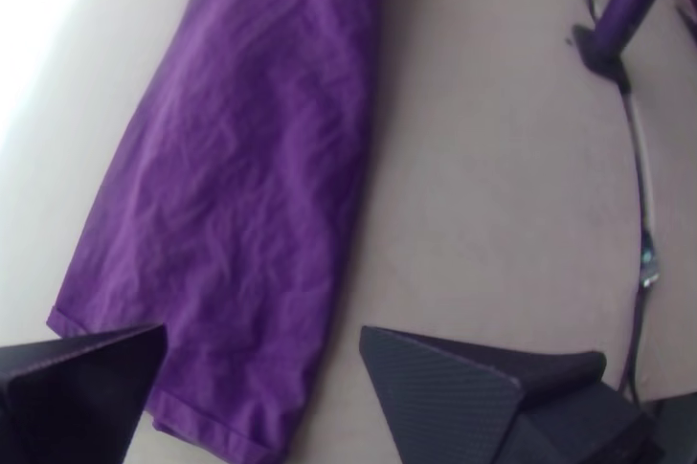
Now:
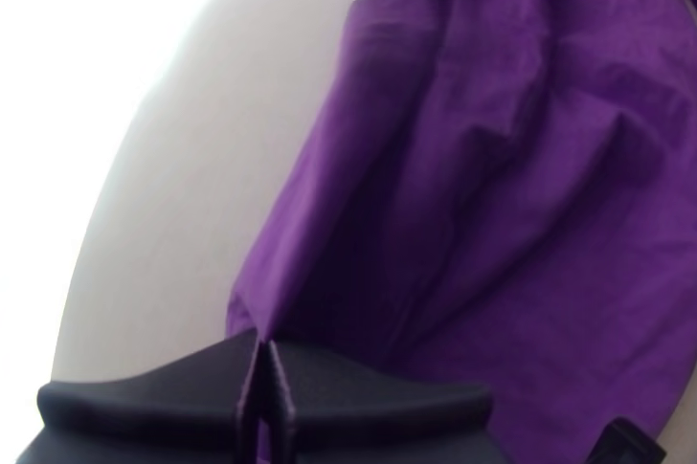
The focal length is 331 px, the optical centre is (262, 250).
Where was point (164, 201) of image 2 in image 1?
[4, 279]
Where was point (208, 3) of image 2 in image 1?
[8, 137]
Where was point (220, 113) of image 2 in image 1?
[16, 224]
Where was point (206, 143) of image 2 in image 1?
[13, 243]
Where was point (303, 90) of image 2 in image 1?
[39, 206]
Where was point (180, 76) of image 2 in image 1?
[0, 198]
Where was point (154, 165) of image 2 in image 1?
out of view
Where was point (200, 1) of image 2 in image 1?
[6, 134]
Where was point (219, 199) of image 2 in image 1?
[21, 273]
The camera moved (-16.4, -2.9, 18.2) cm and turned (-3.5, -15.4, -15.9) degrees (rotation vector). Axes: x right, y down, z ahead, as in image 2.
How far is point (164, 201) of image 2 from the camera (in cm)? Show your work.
Match in image 1: (4, 279)
Lens distortion: too large to triangulate
Estimated depth ≈ 24.5 cm
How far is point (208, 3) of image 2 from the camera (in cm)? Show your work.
Match in image 1: (8, 137)
Lens distortion: too large to triangulate
Estimated depth ≈ 28.0 cm
